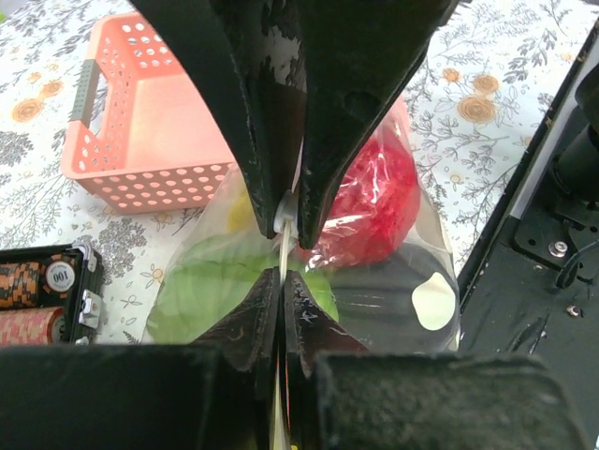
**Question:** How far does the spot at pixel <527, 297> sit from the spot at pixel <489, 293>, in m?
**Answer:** 0.031 meters

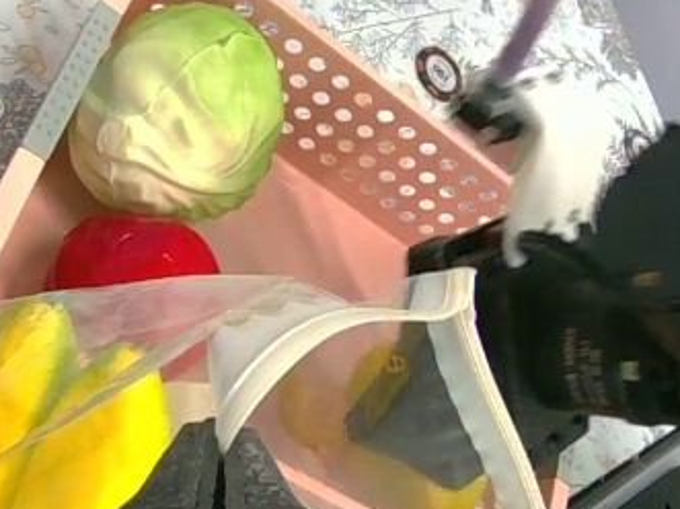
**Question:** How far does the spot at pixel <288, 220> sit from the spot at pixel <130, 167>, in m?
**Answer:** 0.143 meters

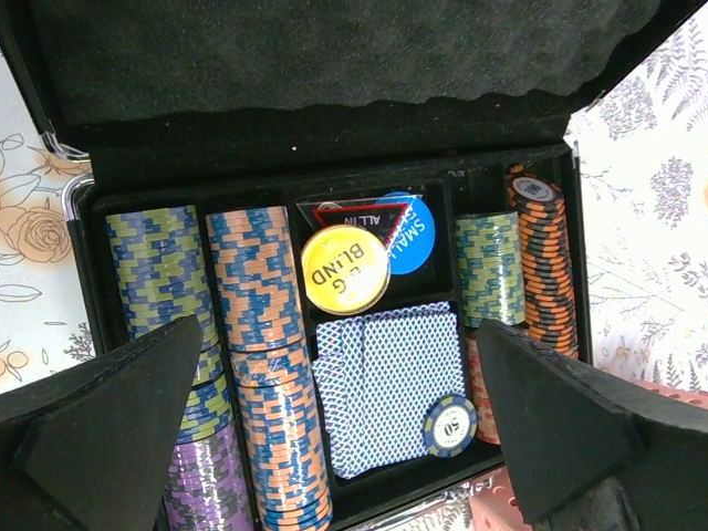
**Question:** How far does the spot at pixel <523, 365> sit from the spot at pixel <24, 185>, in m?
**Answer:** 0.230 meters

